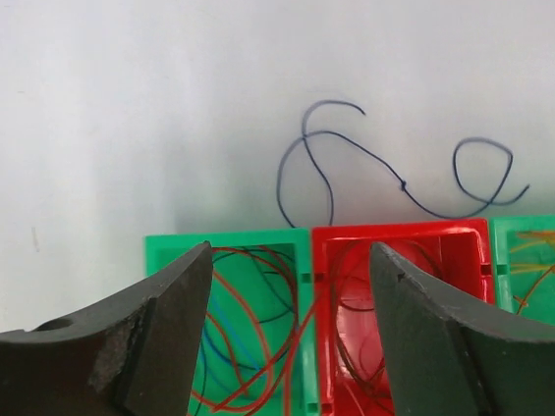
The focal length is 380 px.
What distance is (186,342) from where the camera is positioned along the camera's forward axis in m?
0.12

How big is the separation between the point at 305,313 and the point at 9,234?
0.31 metres

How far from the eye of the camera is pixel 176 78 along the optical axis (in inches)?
14.49

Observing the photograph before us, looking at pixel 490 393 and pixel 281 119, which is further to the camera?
pixel 281 119

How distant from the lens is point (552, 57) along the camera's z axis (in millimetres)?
325

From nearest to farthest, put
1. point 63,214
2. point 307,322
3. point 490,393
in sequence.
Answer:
point 490,393
point 307,322
point 63,214

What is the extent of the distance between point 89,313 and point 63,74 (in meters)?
0.38

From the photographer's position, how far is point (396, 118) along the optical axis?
34.1cm

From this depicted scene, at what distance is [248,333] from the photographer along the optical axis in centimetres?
35.1

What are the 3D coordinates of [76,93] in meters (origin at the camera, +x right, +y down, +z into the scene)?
(-0.197, -0.112, 0.380)

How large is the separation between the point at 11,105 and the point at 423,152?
40.2cm

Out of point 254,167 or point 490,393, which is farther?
point 254,167

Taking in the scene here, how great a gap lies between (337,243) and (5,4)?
40.9cm

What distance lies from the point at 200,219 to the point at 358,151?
158 mm

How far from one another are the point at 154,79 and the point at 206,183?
113 millimetres

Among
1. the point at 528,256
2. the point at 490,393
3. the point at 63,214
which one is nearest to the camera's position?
the point at 490,393

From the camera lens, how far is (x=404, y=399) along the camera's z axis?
0.10 meters

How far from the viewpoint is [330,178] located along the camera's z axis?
1.139ft

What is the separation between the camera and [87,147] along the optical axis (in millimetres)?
377

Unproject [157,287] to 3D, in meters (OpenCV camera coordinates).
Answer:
(-0.031, 0.021, 0.100)

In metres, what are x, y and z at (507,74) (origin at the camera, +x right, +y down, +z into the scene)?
(0.205, -0.119, 0.329)

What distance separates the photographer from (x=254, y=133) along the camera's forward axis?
0.36 meters

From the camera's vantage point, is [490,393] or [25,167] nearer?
[490,393]
